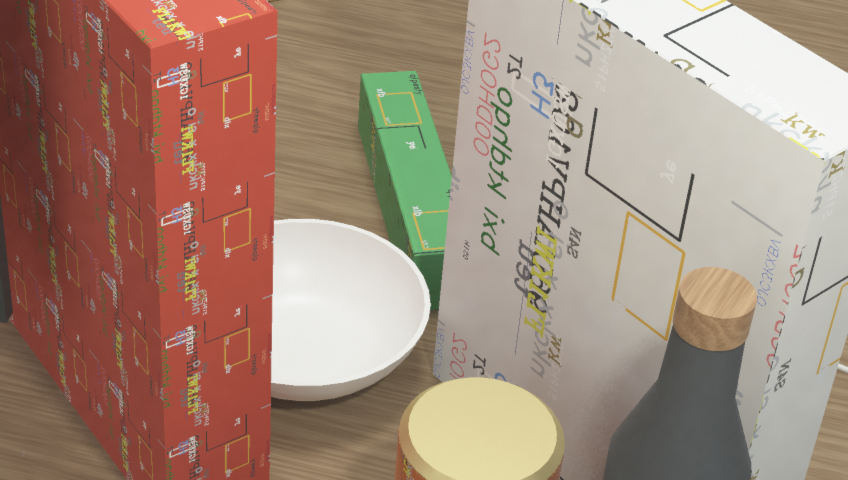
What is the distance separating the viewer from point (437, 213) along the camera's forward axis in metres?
1.016

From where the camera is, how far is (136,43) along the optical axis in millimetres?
704

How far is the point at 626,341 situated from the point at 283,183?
332 mm

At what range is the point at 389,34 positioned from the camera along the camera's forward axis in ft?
4.044

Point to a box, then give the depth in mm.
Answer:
(407, 169), 1046 mm

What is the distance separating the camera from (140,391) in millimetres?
839

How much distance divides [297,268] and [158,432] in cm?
19.8

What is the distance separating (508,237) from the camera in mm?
871

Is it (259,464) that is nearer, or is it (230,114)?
(230,114)

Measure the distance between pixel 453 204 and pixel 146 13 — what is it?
23.5 cm

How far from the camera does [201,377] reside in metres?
0.822

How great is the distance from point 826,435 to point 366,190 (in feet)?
1.038

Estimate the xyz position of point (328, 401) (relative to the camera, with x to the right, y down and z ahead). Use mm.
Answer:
(-51, 86, 955)

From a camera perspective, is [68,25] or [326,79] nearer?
[68,25]

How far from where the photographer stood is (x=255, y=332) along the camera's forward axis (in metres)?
0.826

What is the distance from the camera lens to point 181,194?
2.454ft

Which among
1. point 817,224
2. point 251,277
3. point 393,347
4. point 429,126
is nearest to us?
point 817,224

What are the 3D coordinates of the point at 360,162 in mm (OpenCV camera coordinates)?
(-40, -48, 1119)
